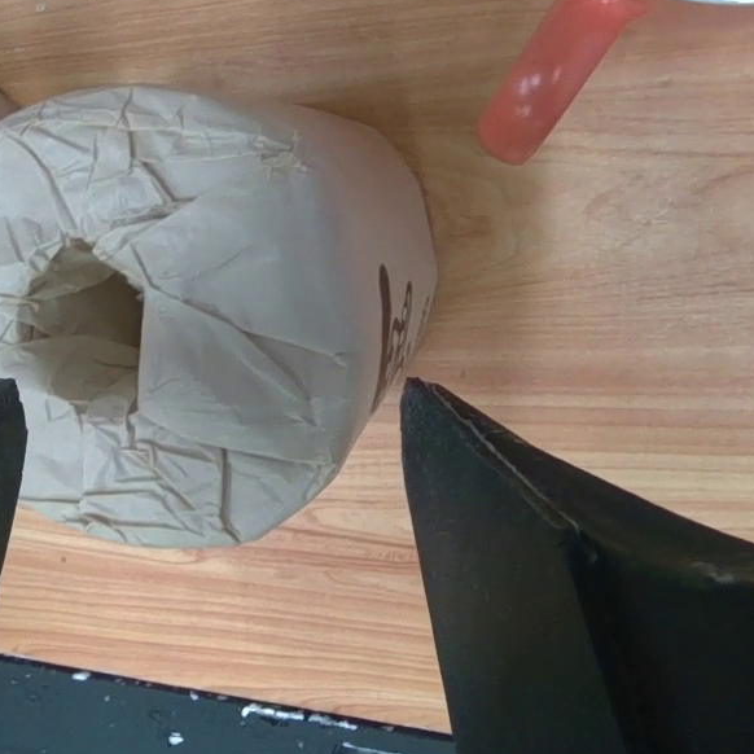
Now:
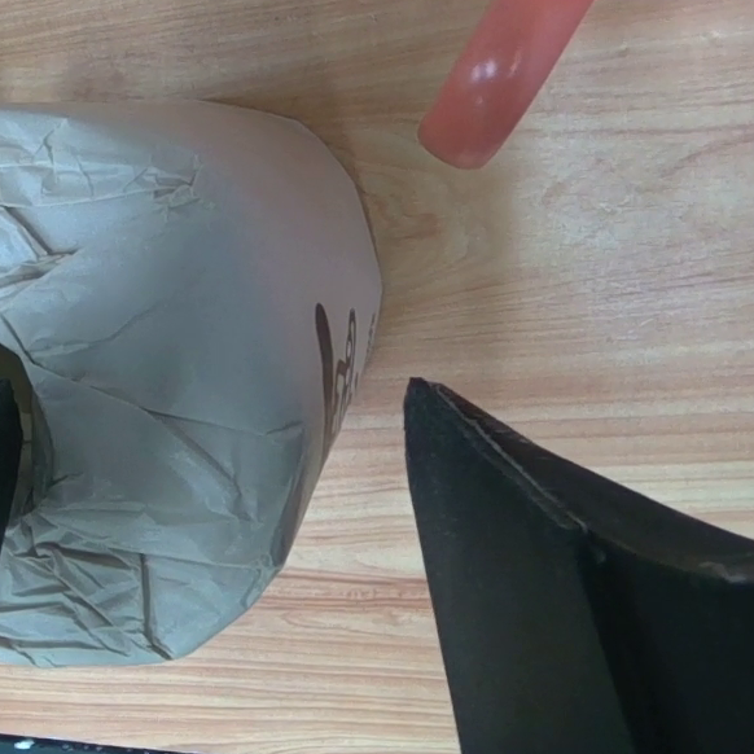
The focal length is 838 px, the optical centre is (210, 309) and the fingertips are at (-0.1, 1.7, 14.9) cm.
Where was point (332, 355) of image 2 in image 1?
[390, 311]
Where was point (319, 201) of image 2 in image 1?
[389, 187]
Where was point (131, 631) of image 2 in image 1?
[209, 515]
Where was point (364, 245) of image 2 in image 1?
[424, 233]
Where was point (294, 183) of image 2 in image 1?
[368, 170]
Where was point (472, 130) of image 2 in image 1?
[518, 133]
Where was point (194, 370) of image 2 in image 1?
[281, 299]
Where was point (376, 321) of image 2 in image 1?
[430, 304]
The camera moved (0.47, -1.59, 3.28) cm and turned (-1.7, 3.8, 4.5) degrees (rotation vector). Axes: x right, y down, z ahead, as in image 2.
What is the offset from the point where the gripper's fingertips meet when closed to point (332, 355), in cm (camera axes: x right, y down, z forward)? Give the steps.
Same point in image 1: (390, 311)
Lens distortion: small
Corrected for the turn = (390, 311) rotated by (1.7, -3.8, -4.5) degrees = (331, 274)
Disparity in y = 274 - 355 = -81 px
Pixels from centre = 274 - 309 = -35 px
Depth = (focal length · move down - pixels from centre · move ahead) / disparity = (838 · (-1.59) - (-35) · 3.28) / (-81) = (-1332.42 - (-114.8)) / (-81) = -1217.62 / (-81) = 15.0 cm
Right of the camera = (x - centre x) · depth / focal length = (332 - 210) · 15.0 / 838 = 2.2 cm
Down from the camera = (y - centre y) · depth / focal length = (355 - 309) · 15.0 / 838 = 0.8 cm
Offset = (right, down, depth) - fingertips = (2.2, 0.8, 15.0) - (-0.1, 1.7, 14.9) = (2.3, -0.9, 0.1) cm
Between the fingers? maybe
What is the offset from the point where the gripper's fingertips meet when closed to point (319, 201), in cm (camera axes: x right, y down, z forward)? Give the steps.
Same point in image 1: (389, 187)
Lens distortion: small
Corrected for the turn = (389, 187) rotated by (1.7, -3.8, -4.5) degrees = (321, 152)
Disparity in y = 152 - 201 = -49 px
Pixels from centre = 152 - 309 = -157 px
Depth = (focal length · move down - pixels from centre · move ahead) / disparity = (838 · (-1.59) - (-157) · 3.28) / (-49) = (-1332.42 - (-514.96)) / (-49) = -817.46 / (-49) = 16.7 cm
Right of the camera = (x - centre x) · depth / focal length = (319 - 210) · 16.7 / 838 = 2.2 cm
Down from the camera = (y - centre y) · depth / focal length = (201 - 309) · 16.7 / 838 = -2.2 cm
Offset = (right, down, depth) - fingertips = (2.2, -2.2, 16.7) - (-0.1, 1.7, 14.9) = (2.3, -3.9, 1.8) cm
Between the fingers? no
